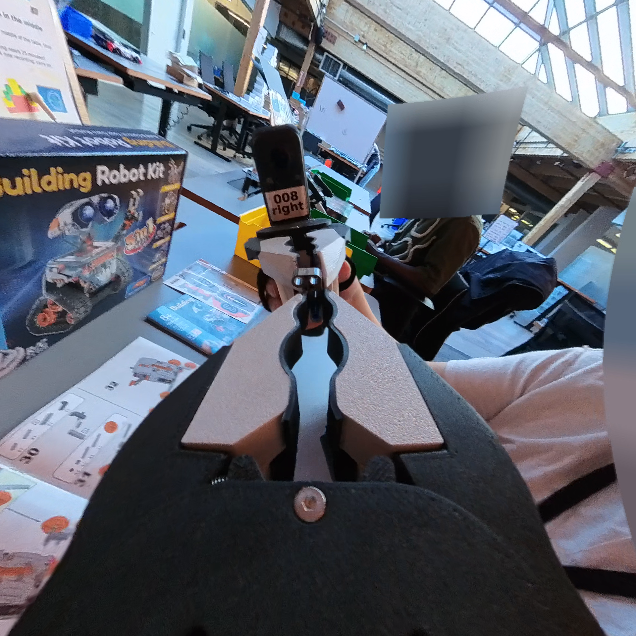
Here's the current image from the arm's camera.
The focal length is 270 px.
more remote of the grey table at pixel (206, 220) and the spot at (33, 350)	The grey table at pixel (206, 220).
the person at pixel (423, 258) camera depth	1.134 m.
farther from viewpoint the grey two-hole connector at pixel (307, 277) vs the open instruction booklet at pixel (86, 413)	The open instruction booklet.
